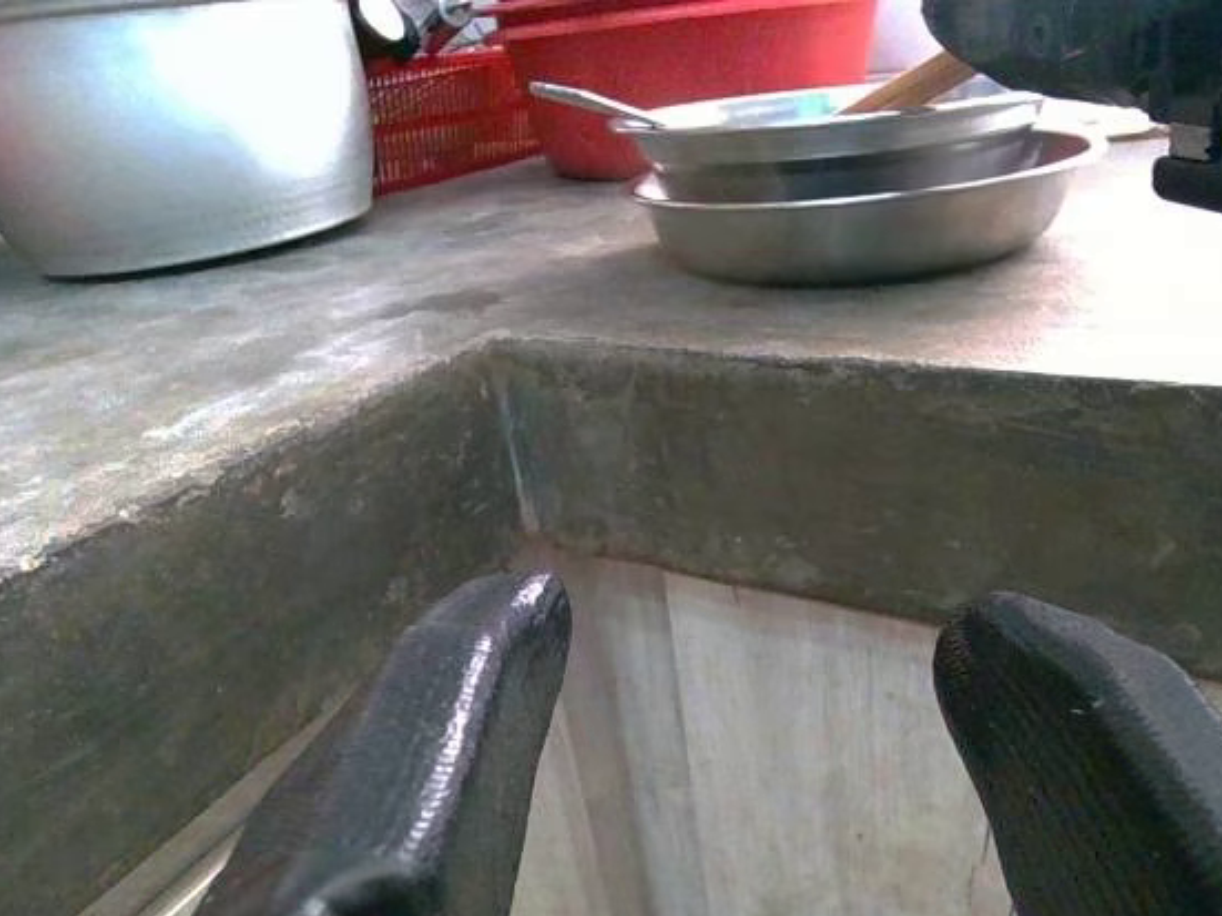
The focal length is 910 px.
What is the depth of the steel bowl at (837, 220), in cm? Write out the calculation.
Actual size ≈ 13.3 cm
Opposite edges: (663, 241), (1063, 193)
Size in the image = √((1063 - 663)² + (241 - 193)²) = 403 px
Depth = focal length × actual size / size in the image = 910 × 13.3 / 403 = 30.0 cm
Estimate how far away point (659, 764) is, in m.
0.391
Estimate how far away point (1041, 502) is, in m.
0.226
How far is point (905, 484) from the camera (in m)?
0.241
